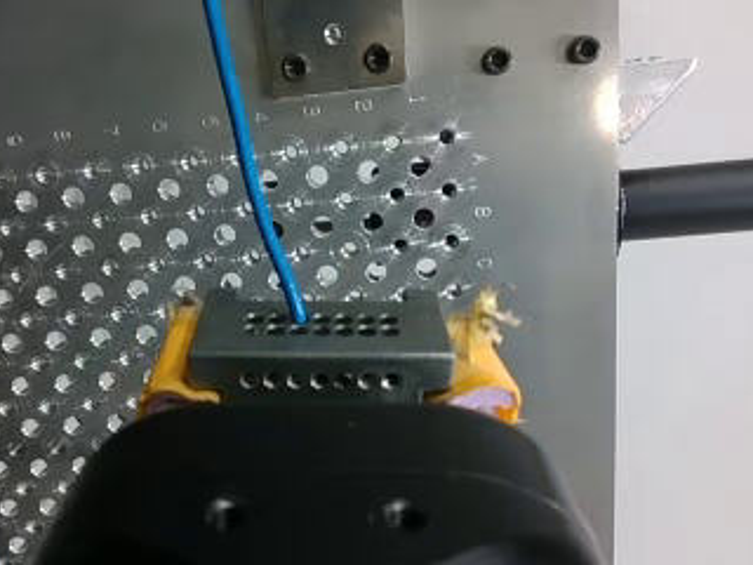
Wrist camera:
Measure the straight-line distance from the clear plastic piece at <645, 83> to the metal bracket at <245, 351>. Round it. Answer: ~0.23 metres.
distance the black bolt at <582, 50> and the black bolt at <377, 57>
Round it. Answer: ~0.07 metres.
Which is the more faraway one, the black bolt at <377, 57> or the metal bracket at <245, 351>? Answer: The black bolt.
